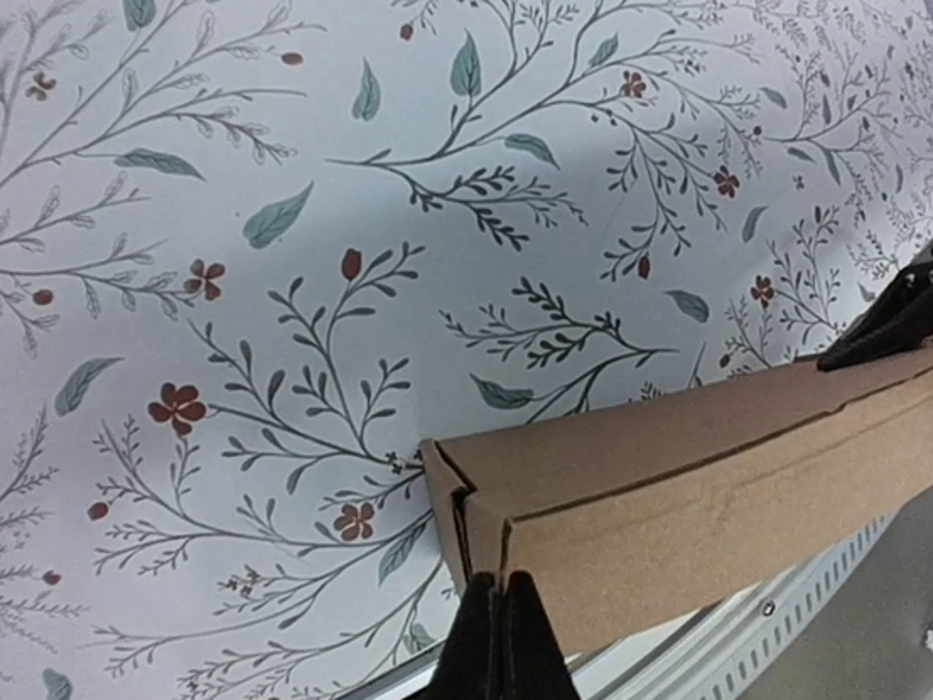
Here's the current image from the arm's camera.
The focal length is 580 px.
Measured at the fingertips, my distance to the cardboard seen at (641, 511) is 49 millimetres.
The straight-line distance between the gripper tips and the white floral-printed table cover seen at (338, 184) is 161 millimetres.
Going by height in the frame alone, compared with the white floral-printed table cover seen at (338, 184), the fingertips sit lower.
